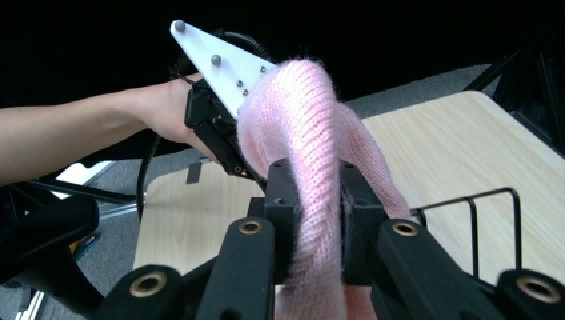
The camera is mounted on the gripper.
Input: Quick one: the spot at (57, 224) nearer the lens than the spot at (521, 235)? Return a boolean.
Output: False
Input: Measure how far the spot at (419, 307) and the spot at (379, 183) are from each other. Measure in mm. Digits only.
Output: 84
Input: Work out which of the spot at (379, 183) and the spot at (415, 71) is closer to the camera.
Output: spot at (379, 183)
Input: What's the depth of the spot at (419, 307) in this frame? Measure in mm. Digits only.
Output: 52
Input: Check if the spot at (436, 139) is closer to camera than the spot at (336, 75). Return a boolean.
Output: True
